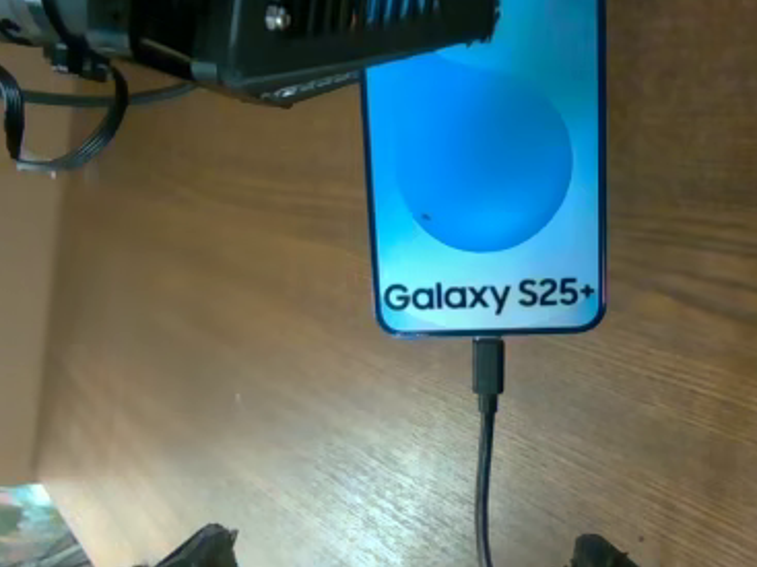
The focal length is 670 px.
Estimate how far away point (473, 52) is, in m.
0.204
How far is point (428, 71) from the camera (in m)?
0.209
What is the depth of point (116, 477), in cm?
62.7
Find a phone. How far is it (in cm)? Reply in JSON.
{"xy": [483, 112], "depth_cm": 20.6}
